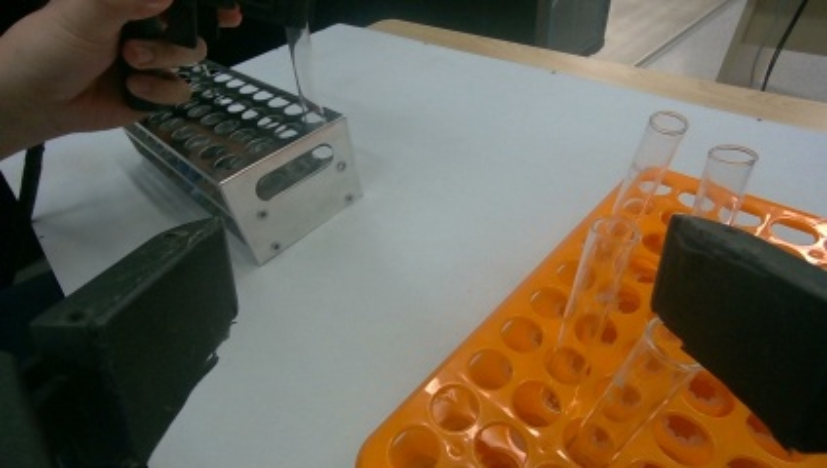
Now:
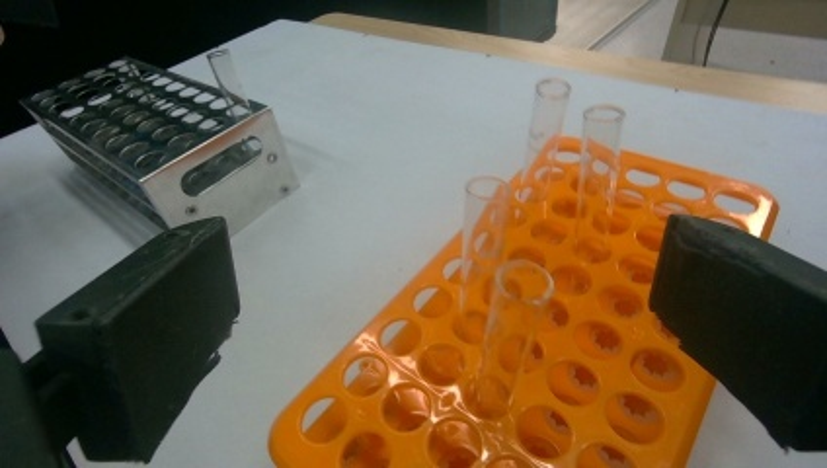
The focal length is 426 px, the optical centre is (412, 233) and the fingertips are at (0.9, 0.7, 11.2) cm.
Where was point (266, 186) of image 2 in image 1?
[332, 193]
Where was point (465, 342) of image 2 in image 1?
[559, 381]
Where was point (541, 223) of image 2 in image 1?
[632, 258]
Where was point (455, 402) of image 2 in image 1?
[554, 447]
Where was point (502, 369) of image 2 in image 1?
[606, 418]
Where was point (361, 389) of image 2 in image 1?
[451, 422]
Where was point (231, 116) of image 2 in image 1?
[305, 122]
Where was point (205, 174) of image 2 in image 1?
[278, 179]
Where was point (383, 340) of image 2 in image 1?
[471, 371]
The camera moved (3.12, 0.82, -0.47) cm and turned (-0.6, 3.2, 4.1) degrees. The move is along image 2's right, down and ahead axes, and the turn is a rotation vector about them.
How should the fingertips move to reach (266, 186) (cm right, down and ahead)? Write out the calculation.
Same point in image 1: (332, 193)
Lens distortion: small
With the camera's turn undone = (332, 193) rotated by (0.6, -3.2, -4.1) degrees = (304, 195)
Disparity in x = 304 - 266 = 38 px
Pixels from centre = 304 - 412 = -108 px
Depth = (focal length * move right - pixels from centre * move ahead) / disparity = (426 * 3.12 - (-108) * (-0.47)) / 38 = (1329.12 - 50.76) / 38 = 1278.36 / 38 = 33.6 cm
Right of the camera ≈ -11.7 cm
Down from the camera ≈ -3.8 cm
Offset = (right, down, depth) - fingertips = (-11.7, -3.8, 33.6) - (0.9, 0.7, 11.2) = (-12.6, -4.5, 22.4) cm
Between the fingers? no
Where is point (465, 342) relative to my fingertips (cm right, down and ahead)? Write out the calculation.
Same point in image 1: (559, 381)
Lens distortion: small
With the camera's turn undone = (559, 381) rotated by (0.6, -3.2, -4.1) degrees = (542, 364)
Disparity in x = 542 - 465 = 77 px
Pixels from centre = 542 - 412 = 130 px
Depth = (focal length * move right - pixels from centre * move ahead) / disparity = (426 * 3.12 - 130 * (-0.47)) / 77 = (1329.12 - (-61.1)) / 77 = 1390.22 / 77 = 18.1 cm
Right of the camera = (x - centre x) * depth / focal length = (465 - 412) * 18.1 / 426 = 2.3 cm
Down from the camera = (y - centre y) * depth / focal length = (342 - 233) * 18.1 / 426 = 4.6 cm
Offset = (right, down, depth) - fingertips = (2.3, 4.6, 18.1) - (0.9, 0.7, 11.2) = (1.4, 3.9, 6.9) cm
Between the fingers? no
